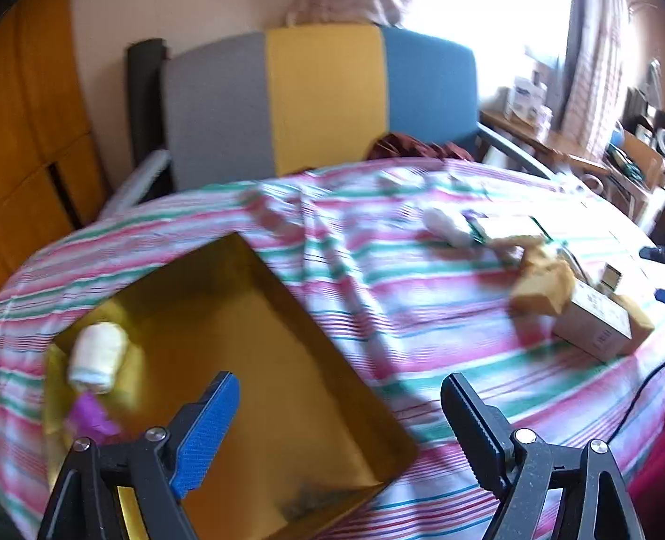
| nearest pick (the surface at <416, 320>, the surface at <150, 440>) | surface at <150, 440> |
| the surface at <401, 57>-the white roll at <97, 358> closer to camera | white roll at <97, 358> |
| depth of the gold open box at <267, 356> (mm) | 244 |
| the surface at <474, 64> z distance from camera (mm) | 775 |
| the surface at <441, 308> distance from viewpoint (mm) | 276 |
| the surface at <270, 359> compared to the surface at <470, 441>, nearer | surface at <470, 441> |
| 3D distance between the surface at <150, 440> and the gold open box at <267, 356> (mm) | 187 |
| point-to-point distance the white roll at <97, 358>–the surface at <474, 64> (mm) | 1275 |
